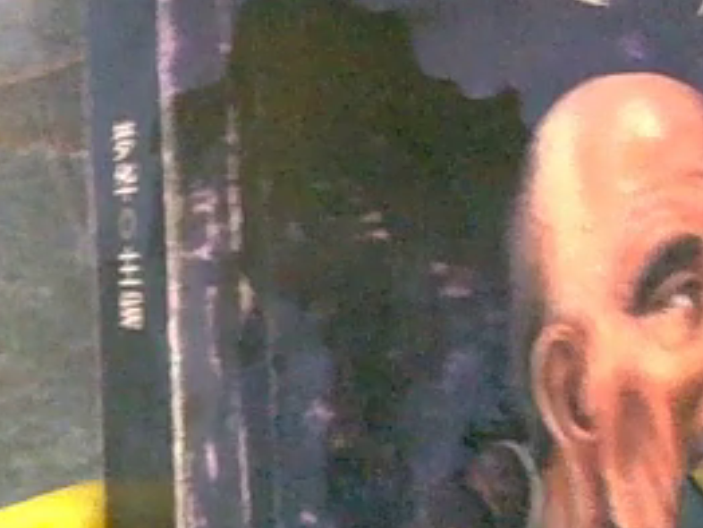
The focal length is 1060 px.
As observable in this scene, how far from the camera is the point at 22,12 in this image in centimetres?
11.6

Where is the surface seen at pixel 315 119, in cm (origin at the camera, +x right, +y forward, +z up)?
(-0.3, 9.3, 1.3)

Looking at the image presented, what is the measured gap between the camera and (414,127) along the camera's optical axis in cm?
9.9

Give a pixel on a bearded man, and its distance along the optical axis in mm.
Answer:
[639, 272], 115 mm

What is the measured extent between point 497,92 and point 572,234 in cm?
1.8

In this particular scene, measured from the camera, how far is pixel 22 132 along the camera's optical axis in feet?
0.39

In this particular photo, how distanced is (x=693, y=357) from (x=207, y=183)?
0.06 meters

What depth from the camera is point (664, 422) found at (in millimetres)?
118

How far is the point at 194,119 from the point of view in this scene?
8.7cm

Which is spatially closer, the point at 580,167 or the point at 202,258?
the point at 202,258

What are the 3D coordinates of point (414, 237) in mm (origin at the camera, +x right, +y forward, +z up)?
(6, 99, 3)

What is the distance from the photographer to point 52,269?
0.394 feet

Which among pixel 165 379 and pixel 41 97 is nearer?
pixel 165 379

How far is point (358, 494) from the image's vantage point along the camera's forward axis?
0.10 m

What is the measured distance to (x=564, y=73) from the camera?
0.11 metres
